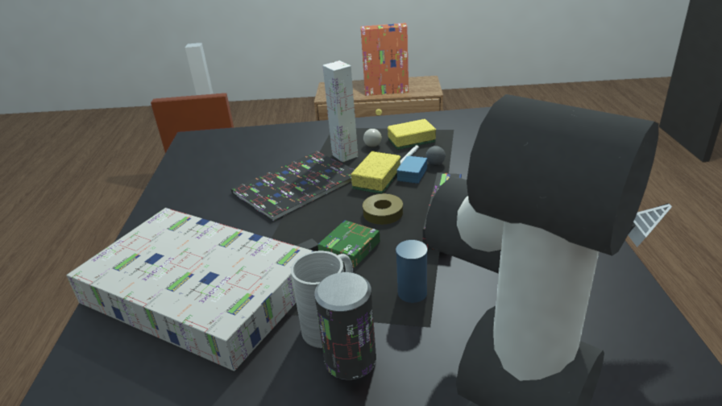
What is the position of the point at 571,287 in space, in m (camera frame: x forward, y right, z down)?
(0.408, 0.158, 0.064)

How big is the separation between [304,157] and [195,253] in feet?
1.33

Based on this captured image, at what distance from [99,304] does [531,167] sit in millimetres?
678

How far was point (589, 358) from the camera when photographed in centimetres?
46.1

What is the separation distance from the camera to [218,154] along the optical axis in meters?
1.23

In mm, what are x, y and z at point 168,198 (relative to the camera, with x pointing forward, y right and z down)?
(1074, -380, -9)

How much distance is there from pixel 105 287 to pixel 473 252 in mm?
512

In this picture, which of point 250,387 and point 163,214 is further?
point 163,214

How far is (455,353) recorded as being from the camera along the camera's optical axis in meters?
0.69

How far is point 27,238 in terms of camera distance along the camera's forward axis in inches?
97.66

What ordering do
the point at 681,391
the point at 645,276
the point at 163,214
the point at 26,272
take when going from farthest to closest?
the point at 26,272
the point at 163,214
the point at 645,276
the point at 681,391

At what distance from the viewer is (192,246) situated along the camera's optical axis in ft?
2.74

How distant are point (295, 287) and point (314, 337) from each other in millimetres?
77

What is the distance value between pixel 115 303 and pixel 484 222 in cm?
54.0

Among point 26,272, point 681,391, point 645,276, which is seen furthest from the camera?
point 26,272

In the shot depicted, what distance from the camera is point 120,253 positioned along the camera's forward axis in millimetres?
832

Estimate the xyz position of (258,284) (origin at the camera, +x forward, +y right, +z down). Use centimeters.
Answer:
(74.7, -14.1, 11.3)

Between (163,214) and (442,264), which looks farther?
(163,214)

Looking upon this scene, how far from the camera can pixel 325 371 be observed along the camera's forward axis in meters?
0.68

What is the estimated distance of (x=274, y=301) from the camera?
2.427 feet

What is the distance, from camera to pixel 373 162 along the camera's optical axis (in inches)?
42.18

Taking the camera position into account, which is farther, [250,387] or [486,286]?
[486,286]

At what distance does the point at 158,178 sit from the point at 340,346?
2.269 ft
